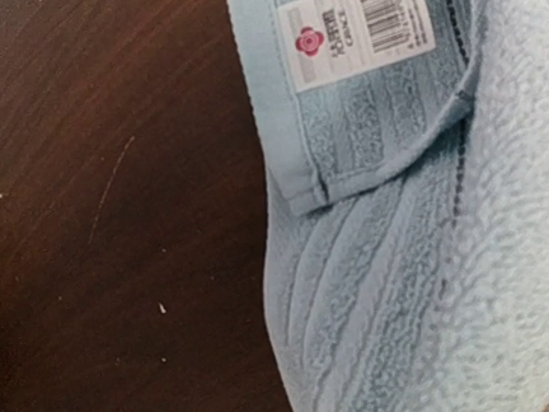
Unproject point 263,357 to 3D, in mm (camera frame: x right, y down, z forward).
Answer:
(-5, 55, 148)

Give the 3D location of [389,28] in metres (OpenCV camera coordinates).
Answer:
(0.029, -0.047, 0.103)

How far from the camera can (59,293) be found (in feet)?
0.658

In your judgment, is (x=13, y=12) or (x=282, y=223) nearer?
(x=282, y=223)

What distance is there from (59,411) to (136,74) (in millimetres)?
180

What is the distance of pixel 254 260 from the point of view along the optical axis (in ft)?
0.505

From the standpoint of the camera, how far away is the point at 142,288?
175mm

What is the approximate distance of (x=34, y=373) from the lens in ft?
0.680

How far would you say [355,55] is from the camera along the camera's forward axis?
10.8cm

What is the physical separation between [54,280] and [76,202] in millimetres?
43

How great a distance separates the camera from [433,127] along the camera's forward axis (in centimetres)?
10.0

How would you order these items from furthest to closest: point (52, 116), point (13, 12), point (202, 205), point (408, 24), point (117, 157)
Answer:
point (13, 12) → point (52, 116) → point (117, 157) → point (202, 205) → point (408, 24)

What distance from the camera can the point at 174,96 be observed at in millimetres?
180

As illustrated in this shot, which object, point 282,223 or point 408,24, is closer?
point 408,24

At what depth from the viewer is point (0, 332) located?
0.741ft

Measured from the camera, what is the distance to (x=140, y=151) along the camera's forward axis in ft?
0.604

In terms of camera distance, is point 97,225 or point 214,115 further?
point 97,225

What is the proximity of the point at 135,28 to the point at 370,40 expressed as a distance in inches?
5.58

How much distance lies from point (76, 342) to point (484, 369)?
0.194 meters

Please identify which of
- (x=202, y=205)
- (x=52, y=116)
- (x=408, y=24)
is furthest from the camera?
(x=52, y=116)

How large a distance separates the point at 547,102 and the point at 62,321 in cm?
22.1

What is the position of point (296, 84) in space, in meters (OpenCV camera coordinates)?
(0.006, -0.034, 0.115)

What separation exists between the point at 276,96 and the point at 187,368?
112mm
